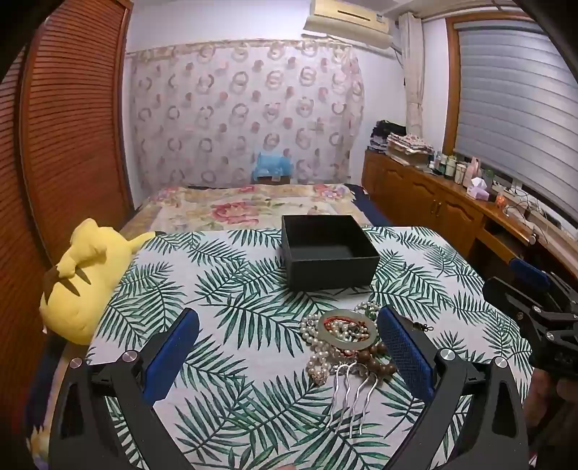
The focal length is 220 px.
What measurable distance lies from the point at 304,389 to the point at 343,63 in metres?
2.438

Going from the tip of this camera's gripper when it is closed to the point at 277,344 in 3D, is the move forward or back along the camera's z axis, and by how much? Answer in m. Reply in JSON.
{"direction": "forward", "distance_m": 0.109}

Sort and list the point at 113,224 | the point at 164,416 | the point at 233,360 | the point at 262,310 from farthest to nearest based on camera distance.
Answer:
the point at 113,224, the point at 262,310, the point at 233,360, the point at 164,416

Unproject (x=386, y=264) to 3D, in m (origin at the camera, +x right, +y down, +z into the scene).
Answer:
(0.176, 0.033, 0.372)

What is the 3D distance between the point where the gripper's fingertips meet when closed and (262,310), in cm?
16.2

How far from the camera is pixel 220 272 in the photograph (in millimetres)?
338

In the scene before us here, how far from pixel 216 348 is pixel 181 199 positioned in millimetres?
1262

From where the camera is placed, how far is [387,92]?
5.817ft

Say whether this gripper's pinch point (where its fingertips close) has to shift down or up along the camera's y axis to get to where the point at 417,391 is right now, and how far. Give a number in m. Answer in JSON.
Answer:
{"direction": "down", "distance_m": 0.019}

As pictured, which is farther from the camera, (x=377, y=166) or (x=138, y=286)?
(x=377, y=166)

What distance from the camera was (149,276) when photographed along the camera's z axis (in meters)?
0.315

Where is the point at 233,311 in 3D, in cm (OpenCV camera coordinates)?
(-7.2, 8.6, 27.5)

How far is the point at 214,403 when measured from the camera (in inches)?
6.77

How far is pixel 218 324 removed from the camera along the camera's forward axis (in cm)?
25.6

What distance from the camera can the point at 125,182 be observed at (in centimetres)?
103.5

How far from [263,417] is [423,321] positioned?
24.5 centimetres

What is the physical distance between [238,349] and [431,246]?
1.448 ft

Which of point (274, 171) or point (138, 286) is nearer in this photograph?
point (138, 286)

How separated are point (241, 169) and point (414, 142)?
1616 millimetres

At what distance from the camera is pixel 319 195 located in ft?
4.762

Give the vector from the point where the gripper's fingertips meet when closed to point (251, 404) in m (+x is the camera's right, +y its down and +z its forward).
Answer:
(-0.036, 0.121, 0.046)

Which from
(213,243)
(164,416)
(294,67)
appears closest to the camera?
(164,416)

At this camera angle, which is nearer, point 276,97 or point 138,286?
point 138,286

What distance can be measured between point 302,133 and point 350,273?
6.597ft

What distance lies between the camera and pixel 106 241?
498mm

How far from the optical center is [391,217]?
6.085 ft

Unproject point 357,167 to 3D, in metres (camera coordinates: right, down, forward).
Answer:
(0.740, -0.853, 2.227)
